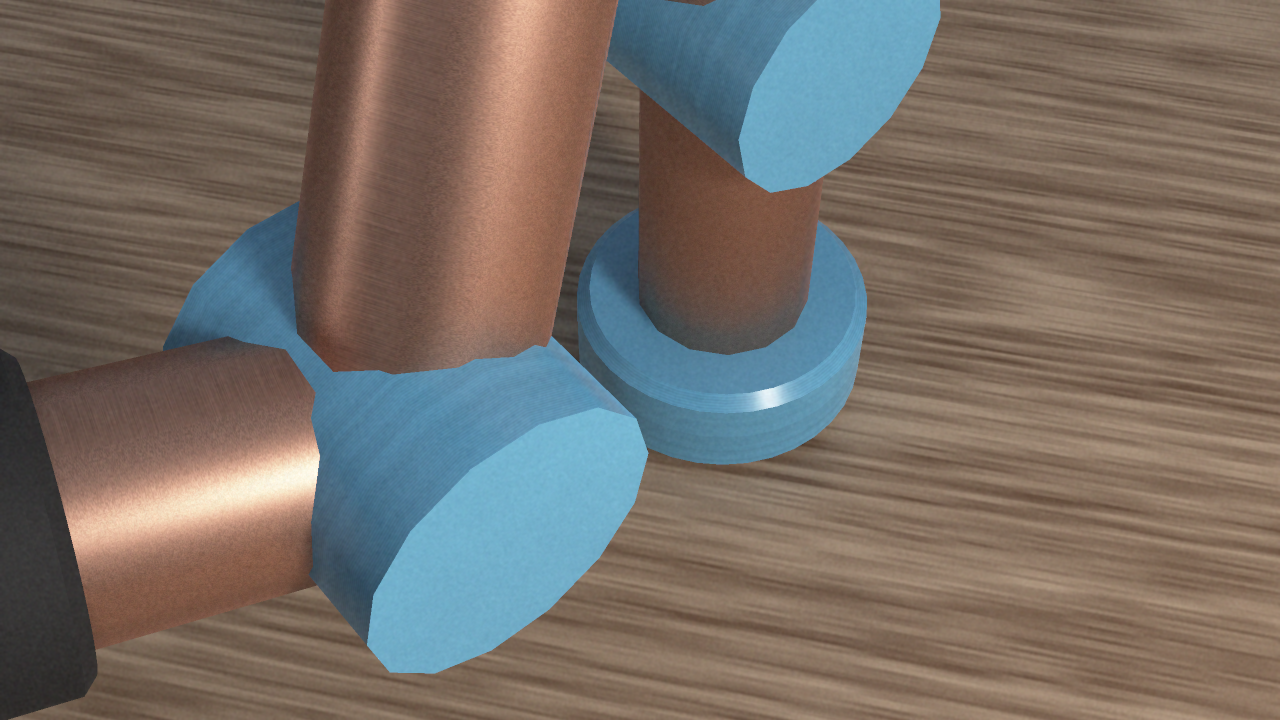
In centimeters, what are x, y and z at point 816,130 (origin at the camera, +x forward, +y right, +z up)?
(43.4, 4.4, 5.8)

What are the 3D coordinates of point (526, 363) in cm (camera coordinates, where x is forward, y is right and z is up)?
(32.8, -2.2, -0.1)

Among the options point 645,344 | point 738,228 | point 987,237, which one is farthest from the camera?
point 987,237

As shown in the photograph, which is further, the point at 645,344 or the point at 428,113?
the point at 645,344

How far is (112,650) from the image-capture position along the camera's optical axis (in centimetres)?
49.6

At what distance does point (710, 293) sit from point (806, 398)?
4.7 cm

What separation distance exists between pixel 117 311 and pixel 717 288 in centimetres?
21.0

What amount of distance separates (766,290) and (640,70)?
0.296ft

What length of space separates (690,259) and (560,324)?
0.09 meters

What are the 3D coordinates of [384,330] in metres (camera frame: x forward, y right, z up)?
(0.318, -0.047, 0.005)

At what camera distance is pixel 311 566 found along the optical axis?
1.083 ft

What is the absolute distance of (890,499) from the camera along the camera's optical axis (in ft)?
1.74

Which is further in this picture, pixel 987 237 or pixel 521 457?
pixel 987 237

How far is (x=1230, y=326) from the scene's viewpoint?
0.57 metres

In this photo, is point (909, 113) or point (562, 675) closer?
point (562, 675)

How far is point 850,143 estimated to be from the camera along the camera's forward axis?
1.477ft

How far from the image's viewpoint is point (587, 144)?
1.067 ft

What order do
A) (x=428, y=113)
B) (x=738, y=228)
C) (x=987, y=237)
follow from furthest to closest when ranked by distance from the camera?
(x=987, y=237) → (x=738, y=228) → (x=428, y=113)

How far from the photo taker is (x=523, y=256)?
31.9 cm

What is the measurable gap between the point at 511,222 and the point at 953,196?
32.2 cm

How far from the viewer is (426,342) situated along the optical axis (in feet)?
1.05

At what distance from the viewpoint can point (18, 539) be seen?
0.29 meters

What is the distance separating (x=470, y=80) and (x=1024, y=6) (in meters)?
0.42
